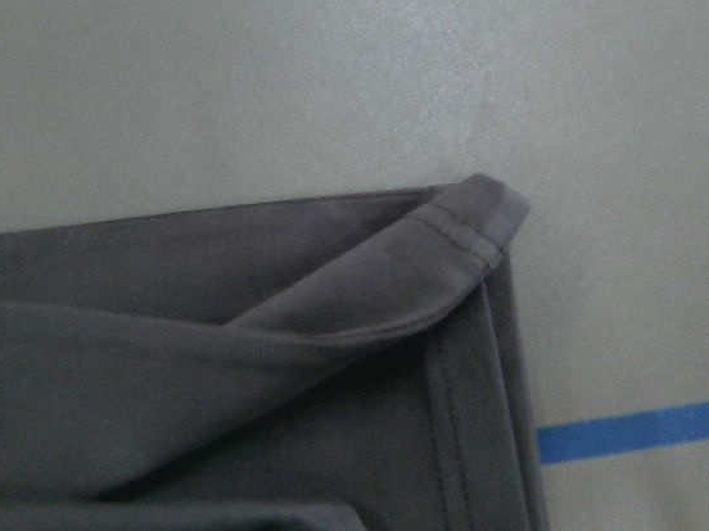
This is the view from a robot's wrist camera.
At what distance from the camera does point <254, 481> appear, in cm?
Around 16.2 cm.
how far away is point <299, 377> from the camera in this shot
(Unit: cm)
Around 16.1 cm.
Could you tell me how far apart point <640, 246> and point <254, 481> really are, in cm?
Around 12.7 cm.
What's the as-the-crow-flies distance from point <156, 151> to point <299, 377>, in cm?
Around 7.8 cm.
how far away is point <156, 151> from the camera in this shot
(Unit: cm)
Around 17.2 cm.
Quick check: how far is point <274, 207> from point <91, 418>, in cm?
Around 7.6 cm.
If I'm looking through this camera, how far away is point <91, 418>, in cm?
Around 15.9 cm.
